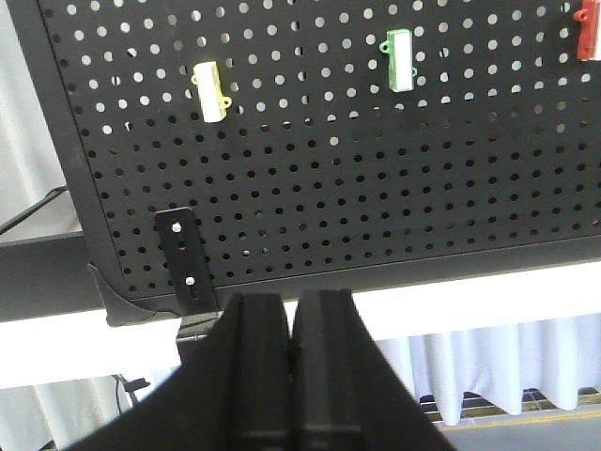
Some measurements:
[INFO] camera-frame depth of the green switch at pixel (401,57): 11.8 in
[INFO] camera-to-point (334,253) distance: 14.4 in
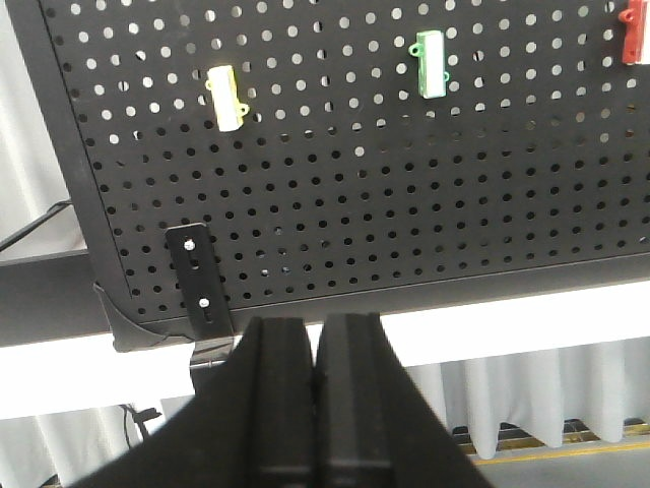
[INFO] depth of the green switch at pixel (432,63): 11.8 in
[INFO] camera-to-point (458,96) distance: 12.7 in
